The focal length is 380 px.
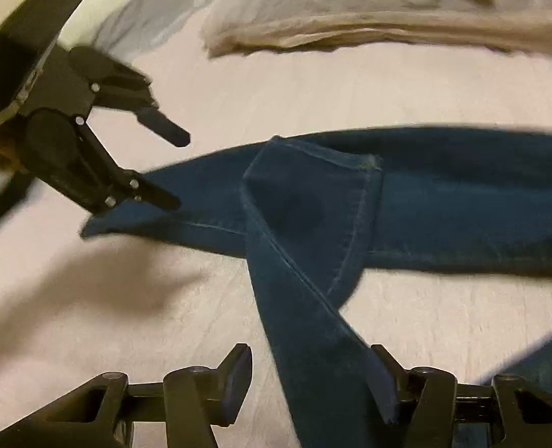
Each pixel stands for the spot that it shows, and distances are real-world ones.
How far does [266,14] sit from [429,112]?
1.167ft

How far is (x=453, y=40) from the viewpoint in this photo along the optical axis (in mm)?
532

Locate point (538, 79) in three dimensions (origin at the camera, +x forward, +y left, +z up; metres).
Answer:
(0.436, -0.379, 0.224)

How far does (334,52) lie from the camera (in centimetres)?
59.6

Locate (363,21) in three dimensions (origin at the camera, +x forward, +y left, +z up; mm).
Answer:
(559, -138, 339)

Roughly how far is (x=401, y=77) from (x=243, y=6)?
0.329 metres

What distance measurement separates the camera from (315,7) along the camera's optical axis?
22.71 inches

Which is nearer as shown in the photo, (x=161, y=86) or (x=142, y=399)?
(x=142, y=399)

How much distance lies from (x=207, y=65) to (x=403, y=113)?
0.413m

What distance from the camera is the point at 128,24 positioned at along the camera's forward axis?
109.8cm

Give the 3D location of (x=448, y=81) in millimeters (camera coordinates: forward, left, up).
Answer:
(476, -240, 207)

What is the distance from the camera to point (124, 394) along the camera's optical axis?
8.1 centimetres

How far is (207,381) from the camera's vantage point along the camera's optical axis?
3.65 inches

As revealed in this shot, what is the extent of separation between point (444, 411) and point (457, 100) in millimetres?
473

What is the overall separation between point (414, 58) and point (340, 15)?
0.473ft

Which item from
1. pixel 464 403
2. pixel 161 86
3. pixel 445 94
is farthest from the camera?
pixel 161 86

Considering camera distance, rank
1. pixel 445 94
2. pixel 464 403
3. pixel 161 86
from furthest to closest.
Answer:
pixel 161 86 > pixel 445 94 > pixel 464 403

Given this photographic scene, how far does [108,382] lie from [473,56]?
63.2 centimetres

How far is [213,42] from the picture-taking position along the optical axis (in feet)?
2.208

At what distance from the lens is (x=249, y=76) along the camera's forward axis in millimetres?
613

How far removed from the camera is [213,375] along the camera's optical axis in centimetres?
9.6

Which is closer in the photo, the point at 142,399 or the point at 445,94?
the point at 142,399

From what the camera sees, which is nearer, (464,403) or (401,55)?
(464,403)
